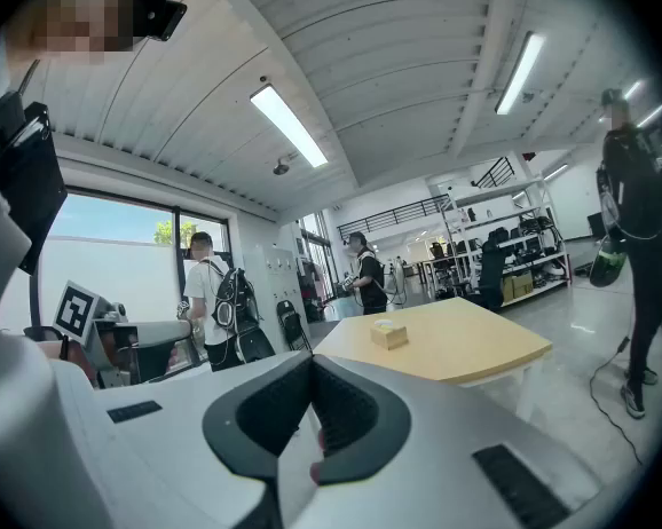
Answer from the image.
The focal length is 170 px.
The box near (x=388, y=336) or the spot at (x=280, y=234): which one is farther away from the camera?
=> The spot at (x=280, y=234) is further away.
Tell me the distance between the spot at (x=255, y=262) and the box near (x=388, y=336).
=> About 226 cm.
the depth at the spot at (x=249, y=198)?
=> The depth is 281 cm.
